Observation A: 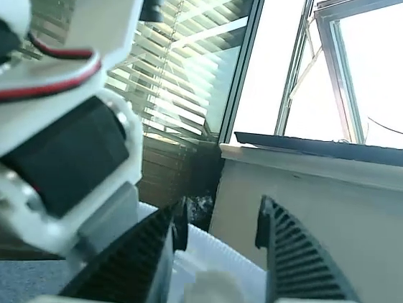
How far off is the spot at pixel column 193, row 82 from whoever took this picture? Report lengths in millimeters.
723
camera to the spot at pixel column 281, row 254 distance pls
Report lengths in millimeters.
93
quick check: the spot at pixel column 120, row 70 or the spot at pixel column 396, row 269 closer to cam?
spot at pixel column 396, row 269
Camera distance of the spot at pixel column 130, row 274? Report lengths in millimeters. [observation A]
89
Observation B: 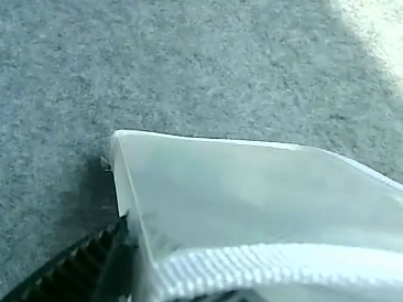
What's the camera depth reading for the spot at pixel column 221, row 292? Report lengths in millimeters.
102
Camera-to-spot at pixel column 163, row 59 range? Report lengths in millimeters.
353
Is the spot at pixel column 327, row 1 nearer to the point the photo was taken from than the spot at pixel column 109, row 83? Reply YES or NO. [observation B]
NO
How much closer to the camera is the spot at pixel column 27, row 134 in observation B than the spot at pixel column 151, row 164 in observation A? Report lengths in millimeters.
362
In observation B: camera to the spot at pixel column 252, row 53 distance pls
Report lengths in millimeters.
370
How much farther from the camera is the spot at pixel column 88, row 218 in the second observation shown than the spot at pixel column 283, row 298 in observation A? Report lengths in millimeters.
210
